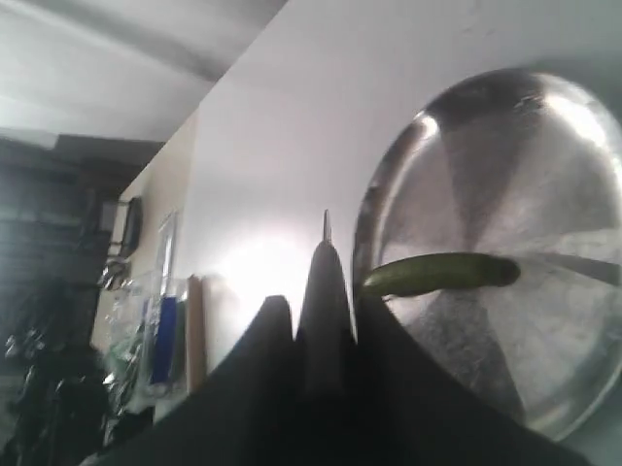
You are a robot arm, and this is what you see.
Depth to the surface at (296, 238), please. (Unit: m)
around 0.607 m
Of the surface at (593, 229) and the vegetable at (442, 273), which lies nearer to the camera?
the surface at (593, 229)
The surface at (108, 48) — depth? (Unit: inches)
around 51.2 in
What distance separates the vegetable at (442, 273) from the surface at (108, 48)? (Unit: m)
around 1.252 m
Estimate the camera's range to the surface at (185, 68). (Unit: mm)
around 1322 mm
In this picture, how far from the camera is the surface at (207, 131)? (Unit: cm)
around 108.1 cm
